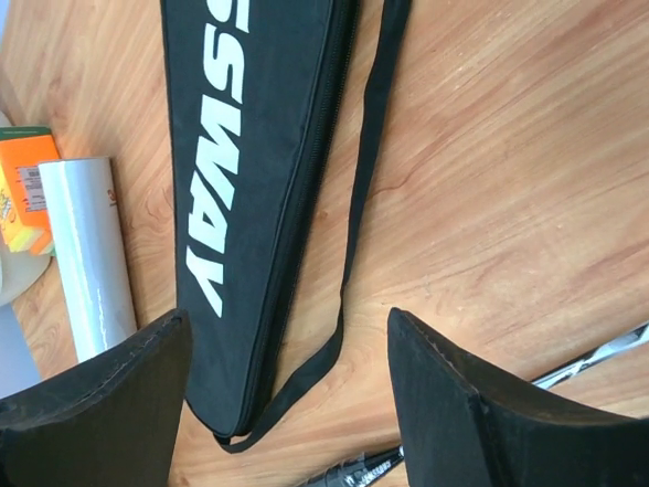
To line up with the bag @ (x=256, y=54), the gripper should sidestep left.
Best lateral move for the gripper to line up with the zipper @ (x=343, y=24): right.
